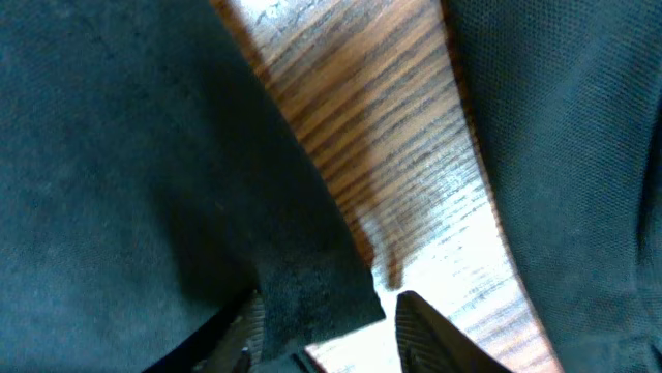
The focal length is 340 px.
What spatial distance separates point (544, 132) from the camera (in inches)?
3.23

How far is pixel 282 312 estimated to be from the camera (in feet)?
0.329

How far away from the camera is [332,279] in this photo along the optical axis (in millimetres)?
98

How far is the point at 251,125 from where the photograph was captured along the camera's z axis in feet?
0.269

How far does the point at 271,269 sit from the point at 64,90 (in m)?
0.067

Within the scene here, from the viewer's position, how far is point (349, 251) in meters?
0.095

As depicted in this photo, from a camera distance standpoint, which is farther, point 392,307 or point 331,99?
point 392,307

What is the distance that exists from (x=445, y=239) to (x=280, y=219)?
0.048 m

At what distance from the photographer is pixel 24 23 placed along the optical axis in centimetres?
7.1

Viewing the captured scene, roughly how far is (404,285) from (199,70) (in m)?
0.083

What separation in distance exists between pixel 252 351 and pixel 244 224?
33mm

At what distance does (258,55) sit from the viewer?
0.078 meters

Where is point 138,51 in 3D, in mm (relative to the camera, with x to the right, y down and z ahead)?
(-42, -30, 74)

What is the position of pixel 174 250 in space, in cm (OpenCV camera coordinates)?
(-4.3, 1.8, 9.3)

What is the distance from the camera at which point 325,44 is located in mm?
78

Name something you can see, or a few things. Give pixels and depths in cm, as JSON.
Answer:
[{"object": "black fabric", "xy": [309, 295], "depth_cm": 9.9}]
